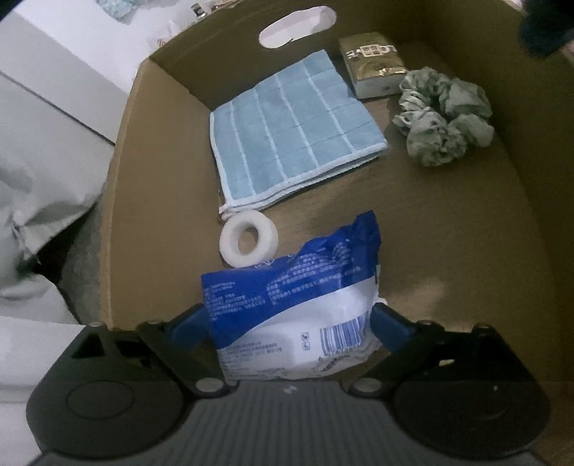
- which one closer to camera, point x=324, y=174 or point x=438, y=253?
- Point x=438, y=253.
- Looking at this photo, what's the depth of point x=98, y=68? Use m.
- 0.807 meters.
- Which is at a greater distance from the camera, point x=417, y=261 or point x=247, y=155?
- Point x=247, y=155.
